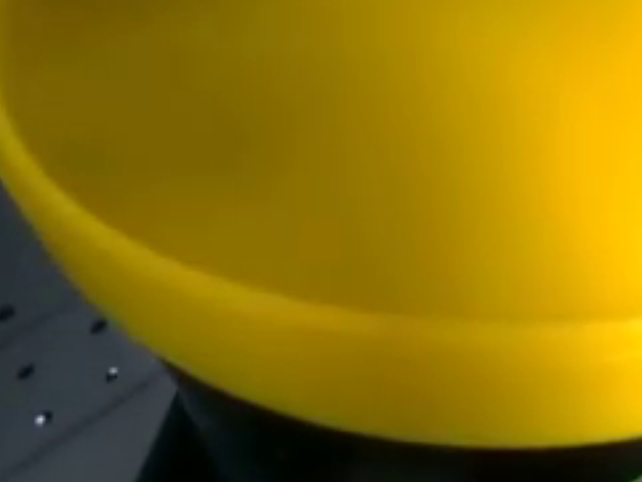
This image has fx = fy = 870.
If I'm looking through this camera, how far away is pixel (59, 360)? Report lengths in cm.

26.1 cm

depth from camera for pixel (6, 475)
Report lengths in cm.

26.1 cm

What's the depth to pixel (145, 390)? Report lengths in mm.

289 mm

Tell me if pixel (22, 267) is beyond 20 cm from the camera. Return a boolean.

true

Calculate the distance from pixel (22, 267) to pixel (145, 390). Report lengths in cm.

7.0 cm

